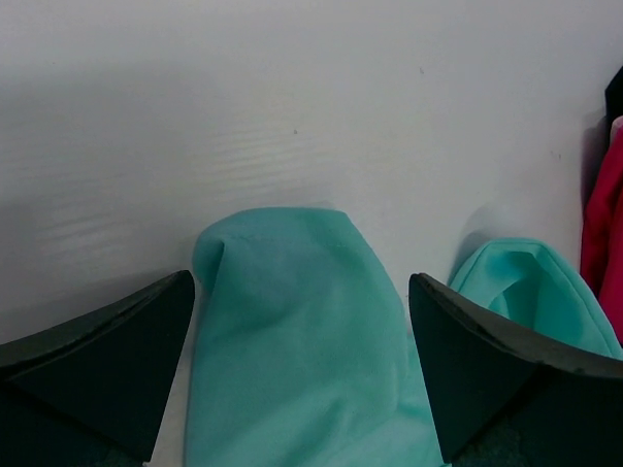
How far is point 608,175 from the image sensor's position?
1.187 ft

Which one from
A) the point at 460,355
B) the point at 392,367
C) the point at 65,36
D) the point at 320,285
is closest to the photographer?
the point at 460,355

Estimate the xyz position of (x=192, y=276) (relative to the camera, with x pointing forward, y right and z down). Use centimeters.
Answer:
(15.5, -4.5, 1.6)

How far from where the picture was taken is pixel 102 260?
0.442 feet

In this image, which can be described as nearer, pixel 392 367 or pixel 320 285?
pixel 320 285

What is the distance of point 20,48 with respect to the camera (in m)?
0.118

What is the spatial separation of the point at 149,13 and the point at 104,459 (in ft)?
0.446

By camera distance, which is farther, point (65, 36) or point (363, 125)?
point (363, 125)

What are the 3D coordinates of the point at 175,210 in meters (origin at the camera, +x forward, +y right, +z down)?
(0.149, -0.050, -0.008)

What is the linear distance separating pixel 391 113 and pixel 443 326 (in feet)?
0.453

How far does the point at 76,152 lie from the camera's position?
128mm

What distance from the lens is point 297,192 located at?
18.1cm

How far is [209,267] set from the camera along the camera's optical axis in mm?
156

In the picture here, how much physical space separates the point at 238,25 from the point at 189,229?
8.3 centimetres

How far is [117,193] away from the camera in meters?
0.136

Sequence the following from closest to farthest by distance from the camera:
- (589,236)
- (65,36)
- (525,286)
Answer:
(65,36)
(525,286)
(589,236)

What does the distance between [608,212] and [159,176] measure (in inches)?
15.57

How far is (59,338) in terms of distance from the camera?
85mm

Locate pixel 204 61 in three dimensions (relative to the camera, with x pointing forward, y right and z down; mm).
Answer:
(152, -40, -65)

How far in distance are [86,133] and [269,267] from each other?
8.2 centimetres

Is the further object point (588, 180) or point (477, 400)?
point (588, 180)

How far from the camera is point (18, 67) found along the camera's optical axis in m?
0.118

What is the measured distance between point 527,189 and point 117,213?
29.7 centimetres
